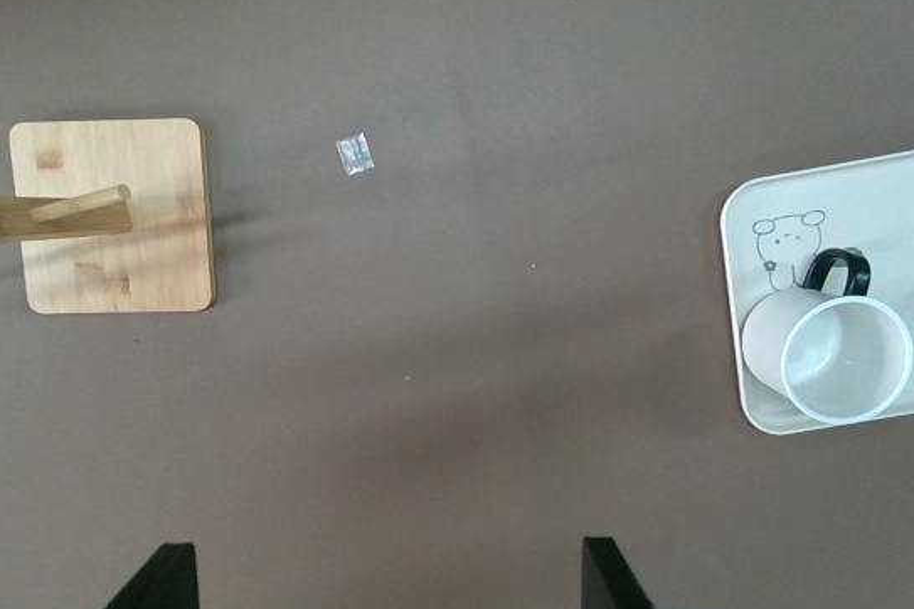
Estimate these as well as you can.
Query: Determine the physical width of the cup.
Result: roughly 94 mm
